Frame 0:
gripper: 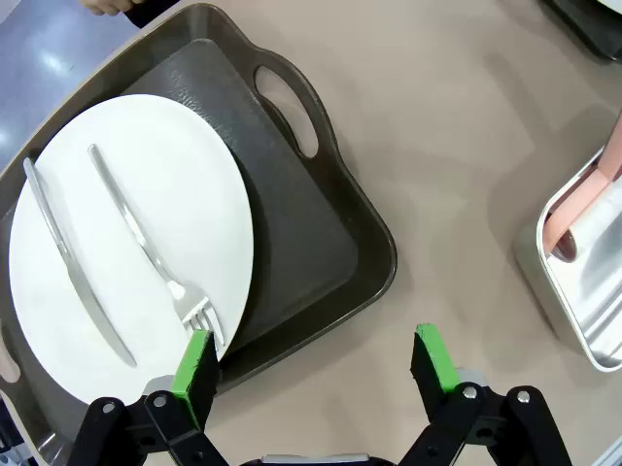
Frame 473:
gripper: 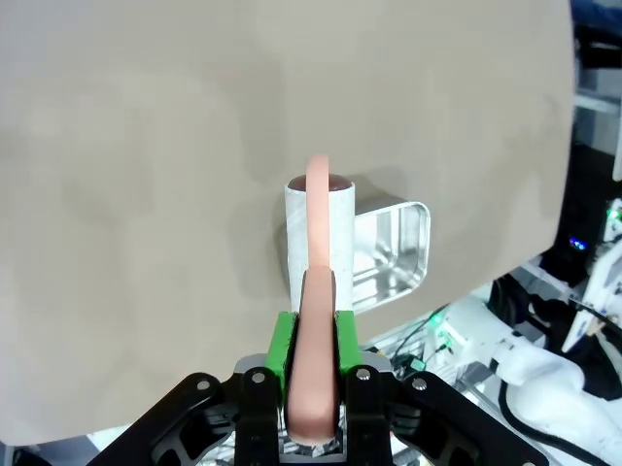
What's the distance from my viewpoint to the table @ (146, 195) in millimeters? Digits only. 323
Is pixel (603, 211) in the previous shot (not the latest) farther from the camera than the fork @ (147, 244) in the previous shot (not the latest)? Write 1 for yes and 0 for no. 0
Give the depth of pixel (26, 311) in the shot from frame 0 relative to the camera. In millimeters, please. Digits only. 246
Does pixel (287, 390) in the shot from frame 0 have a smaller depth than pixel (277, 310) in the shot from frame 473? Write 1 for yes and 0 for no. 1
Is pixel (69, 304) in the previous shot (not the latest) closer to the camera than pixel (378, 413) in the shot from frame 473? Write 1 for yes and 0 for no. 0
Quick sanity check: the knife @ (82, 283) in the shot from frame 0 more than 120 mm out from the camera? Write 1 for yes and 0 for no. 1
